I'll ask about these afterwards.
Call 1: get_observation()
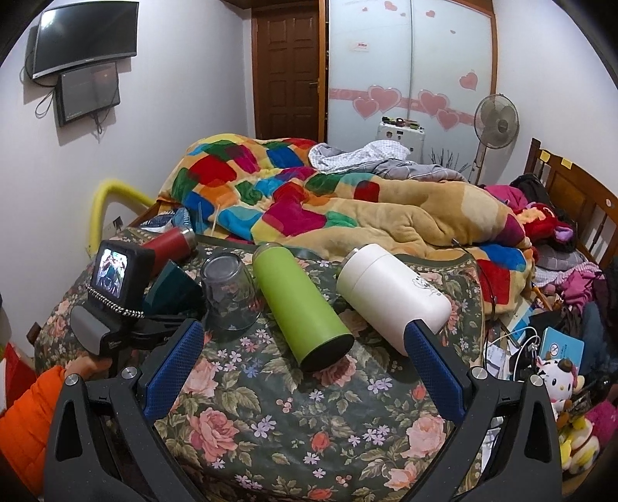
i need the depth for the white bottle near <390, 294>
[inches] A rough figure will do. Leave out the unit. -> 9
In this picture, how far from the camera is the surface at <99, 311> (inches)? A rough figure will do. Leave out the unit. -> 7
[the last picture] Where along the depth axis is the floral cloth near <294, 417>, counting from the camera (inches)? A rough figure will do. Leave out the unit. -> 8
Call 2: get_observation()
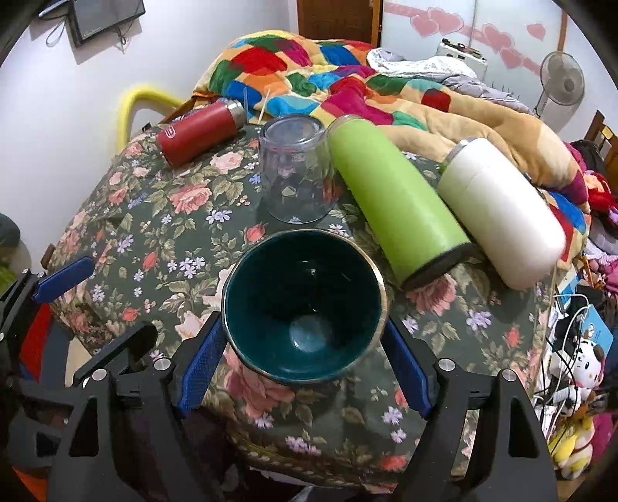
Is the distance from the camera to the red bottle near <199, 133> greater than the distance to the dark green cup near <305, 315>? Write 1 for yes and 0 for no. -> 1
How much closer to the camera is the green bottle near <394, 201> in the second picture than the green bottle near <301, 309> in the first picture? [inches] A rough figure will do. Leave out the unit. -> 3
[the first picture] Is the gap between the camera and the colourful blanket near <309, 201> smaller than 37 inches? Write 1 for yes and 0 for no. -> 1
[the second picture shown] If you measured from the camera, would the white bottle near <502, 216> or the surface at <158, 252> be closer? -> white bottle near <502, 216>
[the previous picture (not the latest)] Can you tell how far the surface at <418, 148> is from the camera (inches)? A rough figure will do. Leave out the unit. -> 58
